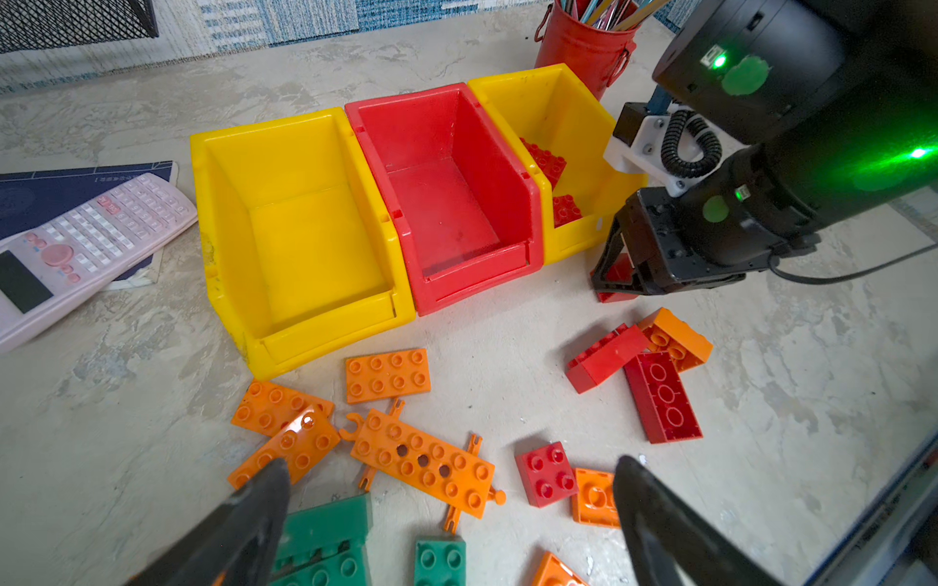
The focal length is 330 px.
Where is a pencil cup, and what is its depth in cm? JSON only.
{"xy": [594, 52], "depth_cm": 34.1}
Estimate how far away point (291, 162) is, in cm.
29.9
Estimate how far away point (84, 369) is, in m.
0.245
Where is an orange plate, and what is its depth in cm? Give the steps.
Position in the image: (392, 375)
Edge pixels: (346, 381), (428, 370)
Span in pixels = √((428 - 346)² + (381 - 370)²) = 83 px
Physical span ≈ 6.3 cm
Depth = focal length · physical span / span in pixels = 330 · 6.3 / 83 = 25.0 cm
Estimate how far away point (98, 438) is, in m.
0.226
